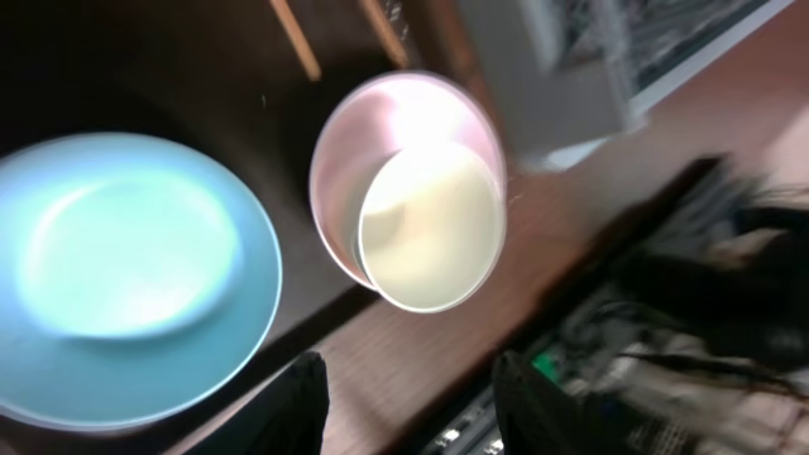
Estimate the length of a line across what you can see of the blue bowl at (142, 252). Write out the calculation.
Actual size ≈ 12.2 cm
Edges: (140, 135), (140, 424)
Size in pixels = 424 - 135 = 289 px
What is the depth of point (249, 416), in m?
0.063
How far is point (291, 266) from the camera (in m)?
0.236
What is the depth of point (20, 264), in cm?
17.3
